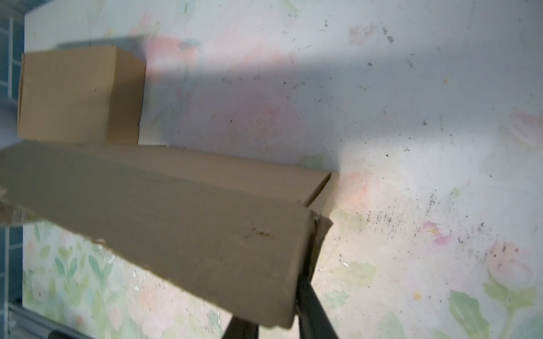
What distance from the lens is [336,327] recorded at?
245 millimetres

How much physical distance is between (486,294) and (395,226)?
10.4 centimetres

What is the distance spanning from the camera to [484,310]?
0.199 metres

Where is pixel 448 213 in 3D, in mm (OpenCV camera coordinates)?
(188, 37, 209)

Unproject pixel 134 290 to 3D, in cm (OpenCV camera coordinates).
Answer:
(-26.9, 20.0, 36.1)

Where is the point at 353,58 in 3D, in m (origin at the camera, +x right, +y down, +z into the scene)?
(0.097, -0.140, 0.240)

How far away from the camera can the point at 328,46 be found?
25.0 centimetres

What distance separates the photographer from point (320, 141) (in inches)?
9.94

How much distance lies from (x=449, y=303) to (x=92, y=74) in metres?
0.584

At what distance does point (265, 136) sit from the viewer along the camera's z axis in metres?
0.277

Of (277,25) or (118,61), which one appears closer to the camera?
(277,25)

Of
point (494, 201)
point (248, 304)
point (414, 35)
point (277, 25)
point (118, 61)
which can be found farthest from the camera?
point (118, 61)

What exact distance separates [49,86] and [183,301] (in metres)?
0.444

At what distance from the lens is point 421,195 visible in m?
0.217

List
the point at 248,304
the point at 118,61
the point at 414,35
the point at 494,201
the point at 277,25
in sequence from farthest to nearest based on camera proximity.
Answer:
the point at 118,61, the point at 277,25, the point at 414,35, the point at 494,201, the point at 248,304

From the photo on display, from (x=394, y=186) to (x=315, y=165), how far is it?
0.095 meters

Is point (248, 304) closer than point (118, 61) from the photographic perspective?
Yes

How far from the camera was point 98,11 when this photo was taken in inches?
15.63

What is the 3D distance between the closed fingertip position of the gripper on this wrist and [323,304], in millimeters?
198

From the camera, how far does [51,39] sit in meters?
0.449

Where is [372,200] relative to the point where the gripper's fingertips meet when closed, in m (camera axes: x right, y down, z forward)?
(0.117, -0.025, 0.138)

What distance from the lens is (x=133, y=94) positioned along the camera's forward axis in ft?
1.110

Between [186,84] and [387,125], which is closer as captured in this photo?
[387,125]

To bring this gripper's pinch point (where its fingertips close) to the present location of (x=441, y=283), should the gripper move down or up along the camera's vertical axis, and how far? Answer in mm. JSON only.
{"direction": "down", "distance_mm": 59}

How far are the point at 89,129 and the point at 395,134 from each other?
46.6 centimetres

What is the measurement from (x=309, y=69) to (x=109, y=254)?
48.9 centimetres

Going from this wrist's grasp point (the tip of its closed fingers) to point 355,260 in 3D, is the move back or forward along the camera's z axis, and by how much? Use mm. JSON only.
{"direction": "forward", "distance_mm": 144}
